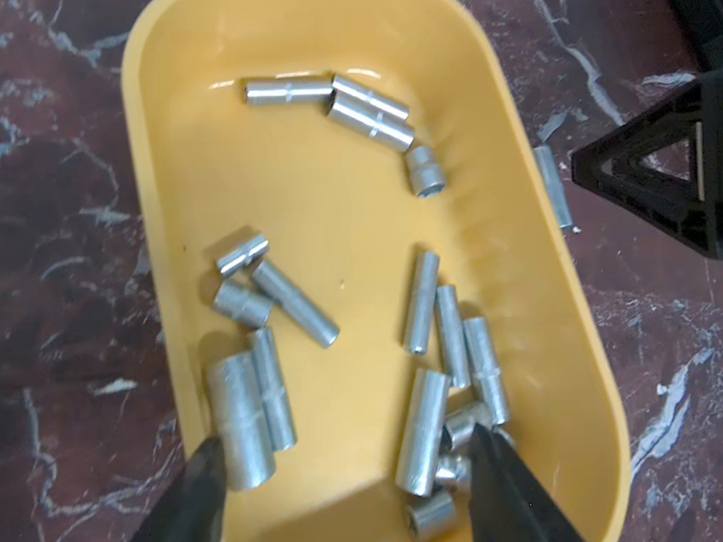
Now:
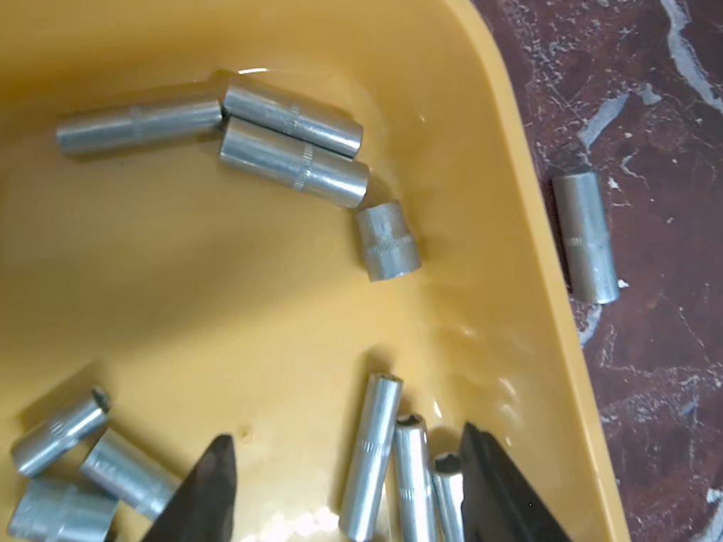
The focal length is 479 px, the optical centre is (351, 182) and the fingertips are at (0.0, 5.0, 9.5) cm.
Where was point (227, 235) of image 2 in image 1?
[330, 160]
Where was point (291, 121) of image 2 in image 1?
[370, 97]
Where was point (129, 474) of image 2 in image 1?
[279, 283]
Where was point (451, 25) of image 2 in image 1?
[474, 45]
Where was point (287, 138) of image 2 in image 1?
[369, 106]
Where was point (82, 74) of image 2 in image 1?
[257, 60]
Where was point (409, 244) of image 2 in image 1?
[439, 169]
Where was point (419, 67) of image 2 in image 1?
[449, 70]
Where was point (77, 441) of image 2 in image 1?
[252, 259]
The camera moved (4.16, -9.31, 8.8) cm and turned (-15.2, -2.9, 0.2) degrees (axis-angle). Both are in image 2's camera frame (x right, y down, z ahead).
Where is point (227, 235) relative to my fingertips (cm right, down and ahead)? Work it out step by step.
Match in image 1: (330, 160)
Lens distortion: small
With the camera's turn undone = (330, 160) rotated by (15.2, 2.9, -0.2) degrees = (354, 28)
Disparity in y = 28 - 235 = -207 px
Pixels from centre = 28 - 182 = -154 px
Depth = (focal length * move down - pixels from centre * move ahead) / disparity = (479 * (-9.31) - (-154) * 8.8) / (-207) = (-4459.49 - (-1355.2)) / (-207) = -3104.29 / (-207) = 15.0 cm
Right of the camera = (x - centre x) * depth / focal length = (227 - 351) * 15.0 / 479 = -3.9 cm
Down from the camera = (y - centre y) * depth / focal length = (235 - 182) * 15.0 / 479 = 1.7 cm
Offset = (right, down, depth) - fingertips = (-3.9, 1.7, 15.0) - (0.0, 5.0, 9.5) = (-3.9, -3.3, 5.5) cm
Between the fingers? no
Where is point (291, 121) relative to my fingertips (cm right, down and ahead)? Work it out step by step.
Match in image 1: (370, 97)
Lens distortion: small
With the camera's turn undone = (370, 97) rotated by (15.2, 2.9, -0.2) degrees = (397, -45)
Disparity in y = -45 - 121 = -166 px
Pixels from centre = -45 - 182 = -227 px
Depth = (focal length * move down - pixels from centre * move ahead) / disparity = (479 * (-9.31) - (-227) * 8.8) / (-166) = (-4459.49 - (-1997.6)) / (-166) = -2461.89 / (-166) = 14.8 cm
Right of the camera = (x - centre x) * depth / focal length = (291 - 351) * 14.8 / 479 = -1.9 cm
Down from the camera = (y - centre y) * depth / focal length = (121 - 182) * 14.8 / 479 = -1.9 cm
Offset = (right, down, depth) - fingertips = (-1.9, -1.9, 14.8) - (0.0, 5.0, 9.5) = (-1.9, -6.9, 5.3) cm
Between the fingers? no
